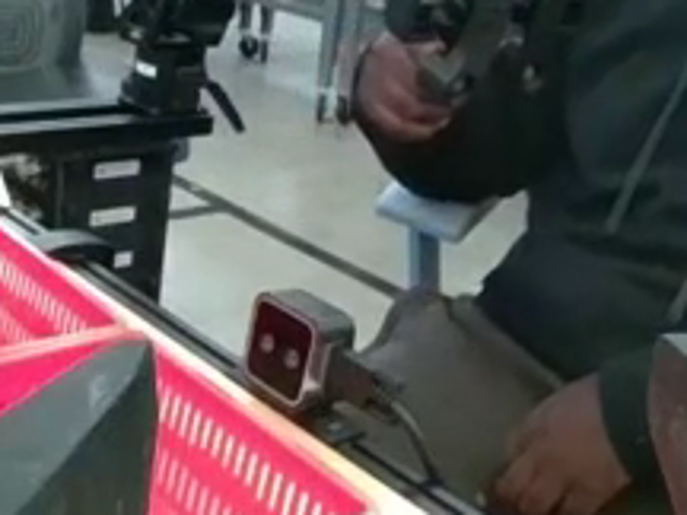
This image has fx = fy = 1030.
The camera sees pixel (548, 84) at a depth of 0.711m.
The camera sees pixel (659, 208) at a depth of 0.635m.
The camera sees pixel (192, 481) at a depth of 0.406m.
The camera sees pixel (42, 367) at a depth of 0.411m.
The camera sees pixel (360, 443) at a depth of 0.488m.
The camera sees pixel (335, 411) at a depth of 0.493m.
